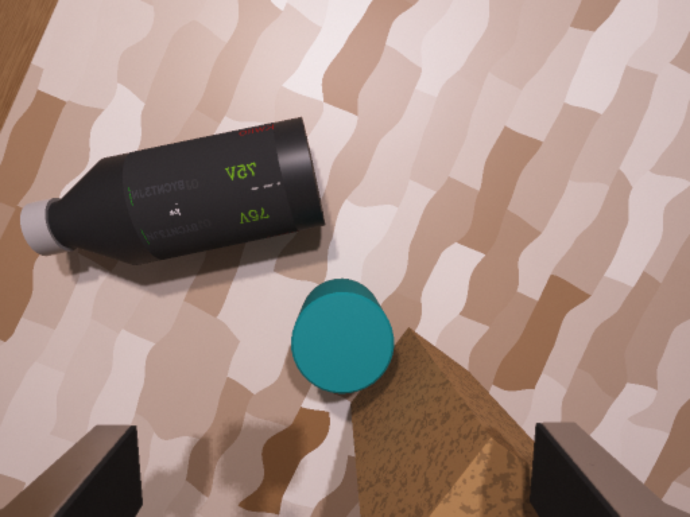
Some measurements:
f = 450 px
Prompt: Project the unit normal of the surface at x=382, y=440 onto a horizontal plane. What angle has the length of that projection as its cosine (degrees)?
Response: 0

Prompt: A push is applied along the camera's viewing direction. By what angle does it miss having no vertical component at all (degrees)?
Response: 86

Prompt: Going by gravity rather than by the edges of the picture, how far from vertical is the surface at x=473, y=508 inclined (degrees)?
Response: 90

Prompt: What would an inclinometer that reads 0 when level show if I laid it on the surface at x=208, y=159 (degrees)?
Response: 27

